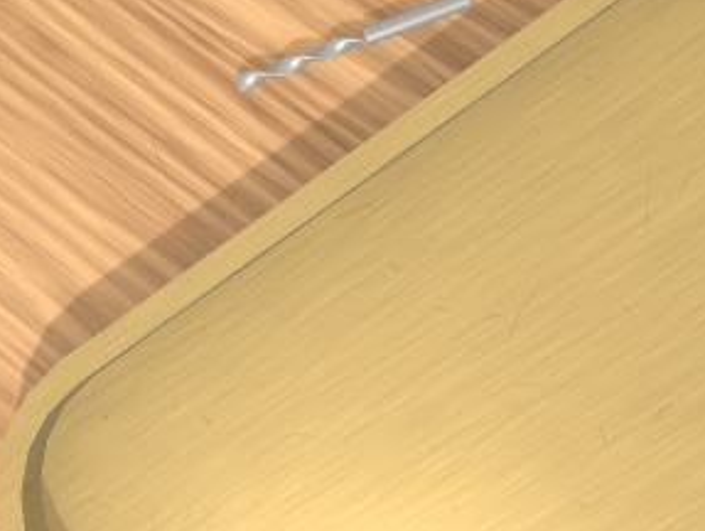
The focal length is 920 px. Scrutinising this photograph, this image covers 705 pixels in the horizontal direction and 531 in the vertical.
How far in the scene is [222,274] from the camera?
24.7 cm

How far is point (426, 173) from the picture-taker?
0.834 feet

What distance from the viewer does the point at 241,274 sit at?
0.260 m

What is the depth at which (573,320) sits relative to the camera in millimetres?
254

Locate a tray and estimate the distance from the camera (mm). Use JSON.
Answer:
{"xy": [607, 347], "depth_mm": 254}
